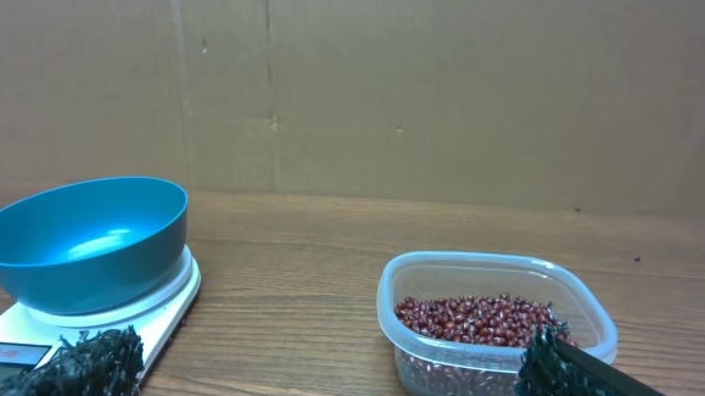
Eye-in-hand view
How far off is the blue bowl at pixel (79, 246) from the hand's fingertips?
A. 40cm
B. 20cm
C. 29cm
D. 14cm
A
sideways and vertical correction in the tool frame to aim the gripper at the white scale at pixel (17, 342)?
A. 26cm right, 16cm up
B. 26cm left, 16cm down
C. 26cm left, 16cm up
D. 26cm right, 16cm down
B
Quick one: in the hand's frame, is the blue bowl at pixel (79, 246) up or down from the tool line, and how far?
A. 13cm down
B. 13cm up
A
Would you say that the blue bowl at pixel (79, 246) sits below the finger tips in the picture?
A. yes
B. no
B
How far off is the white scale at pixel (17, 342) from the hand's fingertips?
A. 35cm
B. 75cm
A
